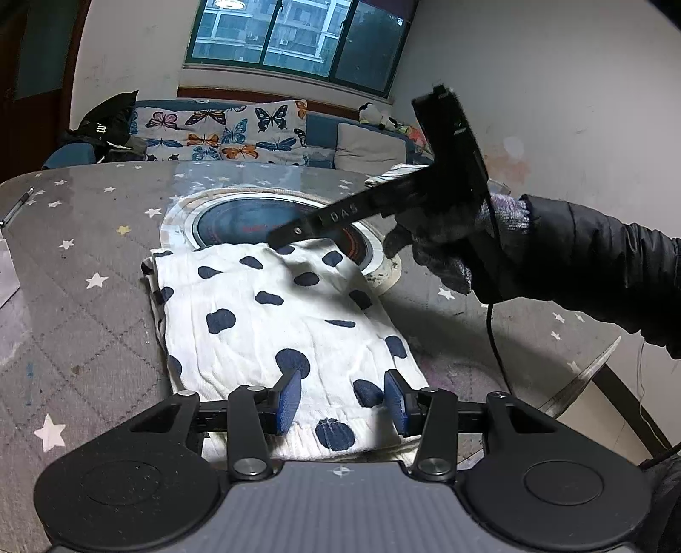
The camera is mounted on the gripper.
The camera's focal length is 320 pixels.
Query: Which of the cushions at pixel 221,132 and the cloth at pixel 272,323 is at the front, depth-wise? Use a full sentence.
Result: Looking at the cushions at pixel 221,132 and the cloth at pixel 272,323, the camera sits closer to the cloth.
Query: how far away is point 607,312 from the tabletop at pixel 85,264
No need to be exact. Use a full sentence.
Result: A string stretched from the tabletop at pixel 85,264 to point 607,312 would measure 55cm.
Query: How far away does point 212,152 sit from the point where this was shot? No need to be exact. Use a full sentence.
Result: The estimated depth of point 212,152 from the camera is 166cm.
